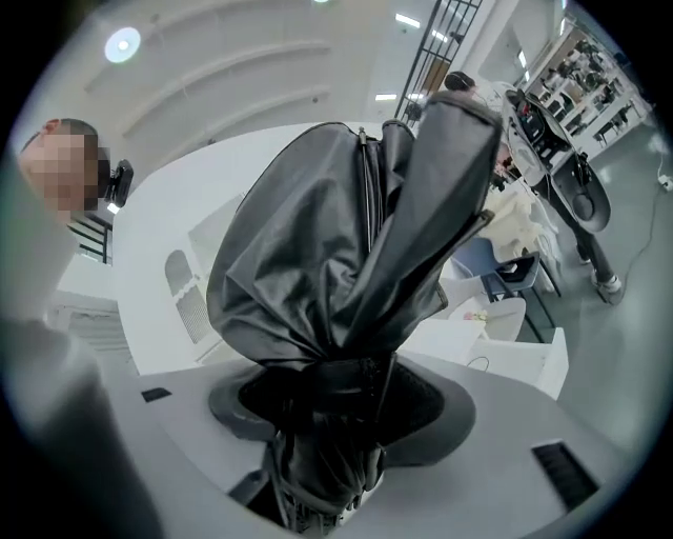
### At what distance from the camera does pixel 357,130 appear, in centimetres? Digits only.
138.8

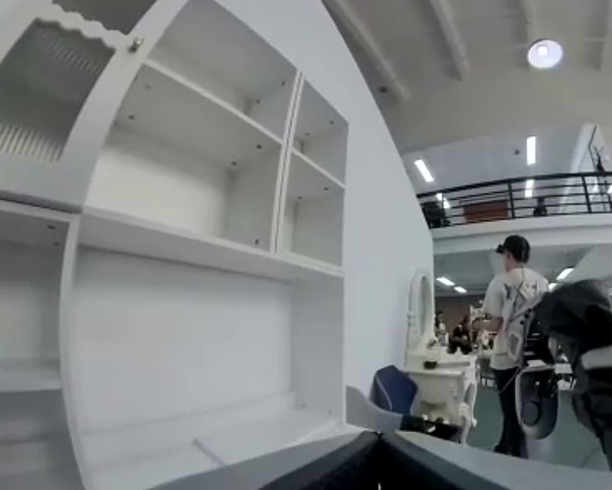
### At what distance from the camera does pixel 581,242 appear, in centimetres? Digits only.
254.8

